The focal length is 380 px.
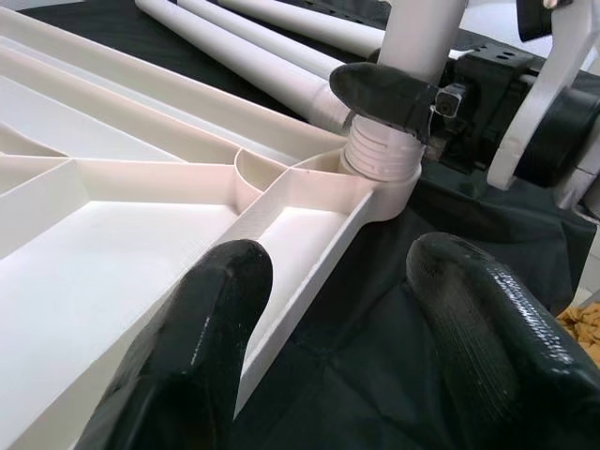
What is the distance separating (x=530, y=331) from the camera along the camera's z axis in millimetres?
60

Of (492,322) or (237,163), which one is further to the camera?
(237,163)

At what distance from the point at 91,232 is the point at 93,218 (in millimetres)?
10

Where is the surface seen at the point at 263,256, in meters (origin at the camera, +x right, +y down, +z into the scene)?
(-0.010, 0.008, 0.093)

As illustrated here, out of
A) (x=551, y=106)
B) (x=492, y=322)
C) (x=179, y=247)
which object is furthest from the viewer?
(x=179, y=247)

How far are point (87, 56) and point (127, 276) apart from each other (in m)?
0.209

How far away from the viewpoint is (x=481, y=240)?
24.0 centimetres

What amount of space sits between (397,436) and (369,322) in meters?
0.053

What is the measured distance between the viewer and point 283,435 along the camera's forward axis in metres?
0.149

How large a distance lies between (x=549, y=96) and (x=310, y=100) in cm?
14.8

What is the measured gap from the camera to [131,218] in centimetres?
19.9

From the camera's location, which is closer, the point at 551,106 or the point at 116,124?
the point at 551,106

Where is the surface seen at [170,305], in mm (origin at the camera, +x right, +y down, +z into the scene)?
(-24, 14, 67)

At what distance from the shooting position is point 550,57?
0.464 ft

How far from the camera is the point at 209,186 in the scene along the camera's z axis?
0.686ft

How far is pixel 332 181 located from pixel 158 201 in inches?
3.78

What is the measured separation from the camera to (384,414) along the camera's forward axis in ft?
0.525

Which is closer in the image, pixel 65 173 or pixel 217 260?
pixel 217 260

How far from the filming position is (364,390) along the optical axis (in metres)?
0.166

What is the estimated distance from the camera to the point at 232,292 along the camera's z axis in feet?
0.237

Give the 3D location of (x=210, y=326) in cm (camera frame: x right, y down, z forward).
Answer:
(-1.5, 1.7, 6.2)

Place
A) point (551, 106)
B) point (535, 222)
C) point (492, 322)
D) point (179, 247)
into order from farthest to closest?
point (535, 222) > point (179, 247) > point (551, 106) > point (492, 322)
